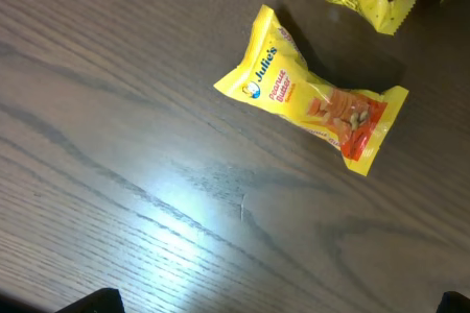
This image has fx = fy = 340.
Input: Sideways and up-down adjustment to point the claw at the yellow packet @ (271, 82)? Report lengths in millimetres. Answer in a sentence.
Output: The offset is 3 mm to the left and 37 mm up.
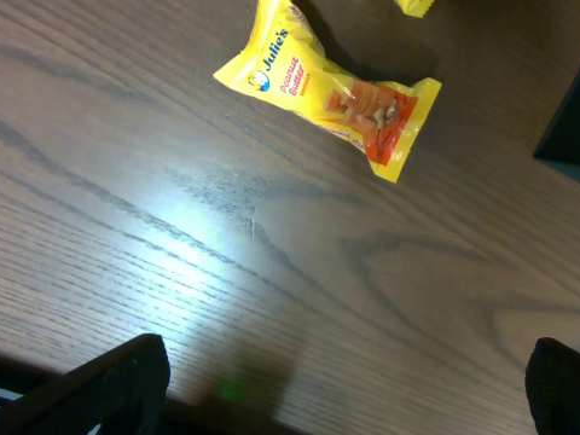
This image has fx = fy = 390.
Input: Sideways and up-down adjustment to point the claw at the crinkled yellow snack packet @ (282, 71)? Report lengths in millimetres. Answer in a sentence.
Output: The offset is 34 mm to the left and 50 mm up.
